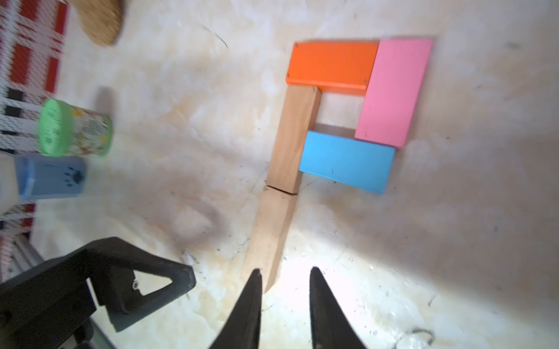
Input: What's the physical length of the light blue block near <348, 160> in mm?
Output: 57 mm
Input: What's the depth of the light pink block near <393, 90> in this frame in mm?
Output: 120 mm
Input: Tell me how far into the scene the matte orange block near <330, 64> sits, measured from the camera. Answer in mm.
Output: 137 mm
